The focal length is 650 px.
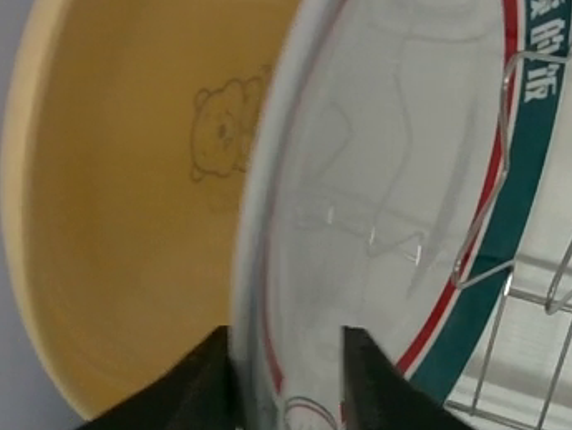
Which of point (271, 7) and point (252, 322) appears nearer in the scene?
point (252, 322)

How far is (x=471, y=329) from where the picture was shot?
0.838ft

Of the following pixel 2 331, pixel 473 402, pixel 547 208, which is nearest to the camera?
pixel 547 208

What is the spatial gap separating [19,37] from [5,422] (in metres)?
0.208

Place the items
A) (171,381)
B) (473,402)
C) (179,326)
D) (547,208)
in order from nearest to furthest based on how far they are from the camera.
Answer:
(171,381) < (179,326) < (547,208) < (473,402)

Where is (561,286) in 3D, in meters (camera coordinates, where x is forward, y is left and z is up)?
(0.286, -0.125, -0.032)

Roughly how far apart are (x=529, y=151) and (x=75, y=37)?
0.181m

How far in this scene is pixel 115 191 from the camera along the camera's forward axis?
17.1 cm

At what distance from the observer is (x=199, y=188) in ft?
0.670

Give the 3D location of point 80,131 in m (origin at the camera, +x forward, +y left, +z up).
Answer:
(0.150, 0.046, 0.018)

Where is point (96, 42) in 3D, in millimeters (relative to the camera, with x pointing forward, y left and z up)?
(145, 41, 37)

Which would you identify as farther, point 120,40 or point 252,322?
point 120,40

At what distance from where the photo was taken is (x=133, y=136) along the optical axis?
0.176 metres

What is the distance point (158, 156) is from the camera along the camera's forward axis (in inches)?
7.36

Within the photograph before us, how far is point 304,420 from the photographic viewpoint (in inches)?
6.07

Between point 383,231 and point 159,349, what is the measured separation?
0.245ft

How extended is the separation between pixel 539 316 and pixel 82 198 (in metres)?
0.220

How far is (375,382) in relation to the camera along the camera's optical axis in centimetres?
10.3

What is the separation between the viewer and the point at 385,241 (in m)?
0.189

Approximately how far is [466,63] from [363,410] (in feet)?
0.434

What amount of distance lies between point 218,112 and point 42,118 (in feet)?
0.260

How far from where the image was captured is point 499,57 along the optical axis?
0.209 metres

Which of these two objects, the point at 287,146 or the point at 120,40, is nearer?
the point at 287,146
